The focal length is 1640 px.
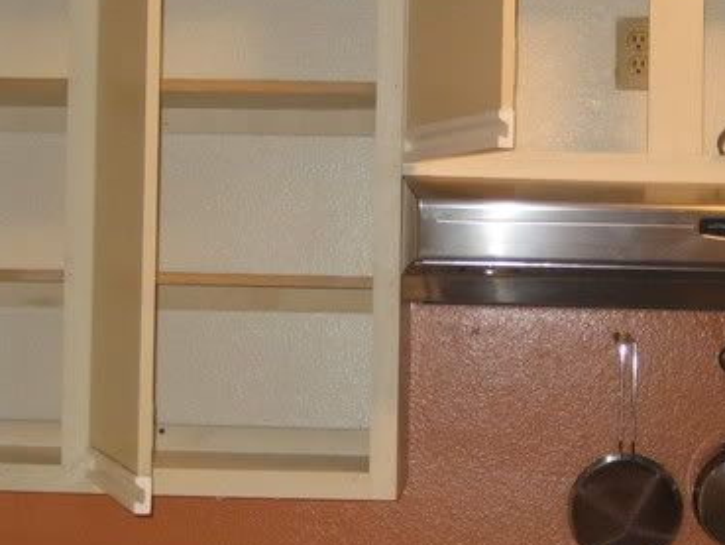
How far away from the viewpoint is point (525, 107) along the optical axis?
2675 mm

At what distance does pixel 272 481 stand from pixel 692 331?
0.75m

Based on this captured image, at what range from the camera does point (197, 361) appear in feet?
8.97

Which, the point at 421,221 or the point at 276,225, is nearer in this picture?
the point at 421,221

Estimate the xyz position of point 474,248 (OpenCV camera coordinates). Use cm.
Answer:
(15, -3, 219)

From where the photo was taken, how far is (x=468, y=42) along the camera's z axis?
213 cm

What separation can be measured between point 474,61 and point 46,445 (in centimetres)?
105

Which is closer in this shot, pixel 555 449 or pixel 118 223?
pixel 118 223

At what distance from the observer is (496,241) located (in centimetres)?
218

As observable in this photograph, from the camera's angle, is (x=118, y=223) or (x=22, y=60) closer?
(x=118, y=223)

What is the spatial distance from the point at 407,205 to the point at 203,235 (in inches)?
21.1

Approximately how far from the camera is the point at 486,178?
229 centimetres

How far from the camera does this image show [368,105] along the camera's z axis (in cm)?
246

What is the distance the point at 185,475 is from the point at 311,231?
50cm

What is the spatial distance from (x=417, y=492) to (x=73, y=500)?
57 cm

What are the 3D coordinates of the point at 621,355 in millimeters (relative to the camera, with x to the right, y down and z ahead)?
(424, 135, 2667)

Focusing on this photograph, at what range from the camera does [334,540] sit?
269cm

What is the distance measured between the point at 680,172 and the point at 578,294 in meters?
0.29

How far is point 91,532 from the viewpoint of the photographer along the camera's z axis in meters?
2.72

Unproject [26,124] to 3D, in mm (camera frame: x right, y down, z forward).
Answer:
(-558, -245, 2728)

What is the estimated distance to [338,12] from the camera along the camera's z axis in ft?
8.87
